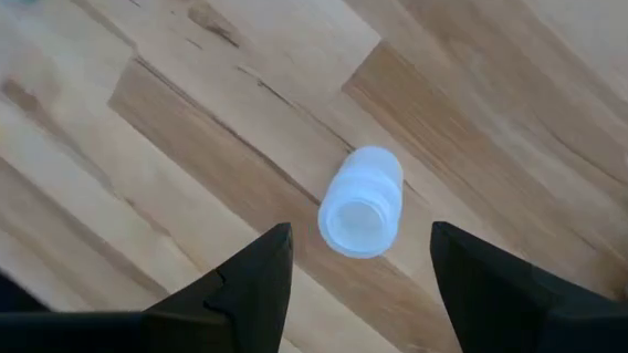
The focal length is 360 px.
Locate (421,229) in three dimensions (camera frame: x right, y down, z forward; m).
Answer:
(0.061, 0.030, 0.199)

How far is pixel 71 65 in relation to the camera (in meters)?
0.22

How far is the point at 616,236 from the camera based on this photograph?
175 mm

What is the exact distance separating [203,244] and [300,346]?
3.85 inches

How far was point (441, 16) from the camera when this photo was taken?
6.34 inches

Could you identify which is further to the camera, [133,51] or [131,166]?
[131,166]

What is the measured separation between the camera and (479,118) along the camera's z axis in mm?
172

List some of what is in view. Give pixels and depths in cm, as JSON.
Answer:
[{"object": "white bottle", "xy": [360, 201], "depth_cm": 12.7}]

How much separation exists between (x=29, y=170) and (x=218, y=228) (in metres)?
0.14

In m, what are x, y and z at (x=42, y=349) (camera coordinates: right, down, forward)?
(-0.027, 0.017, 0.037)

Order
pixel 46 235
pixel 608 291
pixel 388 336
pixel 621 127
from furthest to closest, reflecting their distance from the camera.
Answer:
pixel 46 235 → pixel 388 336 → pixel 608 291 → pixel 621 127

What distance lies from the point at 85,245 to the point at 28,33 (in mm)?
140

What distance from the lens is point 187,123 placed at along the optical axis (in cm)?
21.1

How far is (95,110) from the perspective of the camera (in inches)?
8.75

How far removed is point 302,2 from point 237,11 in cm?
3.4

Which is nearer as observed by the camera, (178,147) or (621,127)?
(621,127)

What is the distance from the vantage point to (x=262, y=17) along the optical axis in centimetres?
18.1

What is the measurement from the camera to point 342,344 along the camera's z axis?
0.24 meters
